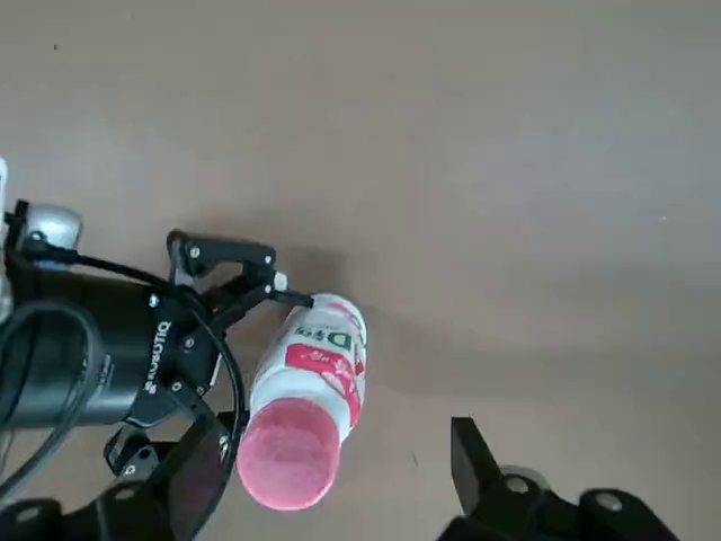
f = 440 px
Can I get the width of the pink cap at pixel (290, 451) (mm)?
Around 41 mm
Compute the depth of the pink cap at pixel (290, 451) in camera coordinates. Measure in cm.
Around 17.3 cm
